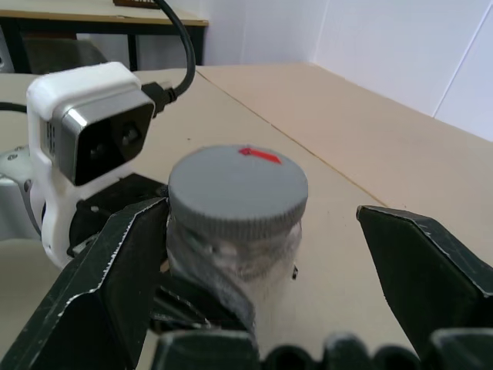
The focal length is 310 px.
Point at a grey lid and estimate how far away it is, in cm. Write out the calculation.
Pixel: (233, 193)
Edge pixels: (169, 188), (307, 196)
Size in the image = √((307 - 169)² + (196 - 188)²) = 138 px
Actual size ≈ 4.4 cm
Depth = focal length × actual size / size in the image = 310 × 4.4 / 138 = 9.9 cm
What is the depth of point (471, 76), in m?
0.607
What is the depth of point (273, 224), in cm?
9.0
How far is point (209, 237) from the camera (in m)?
0.093
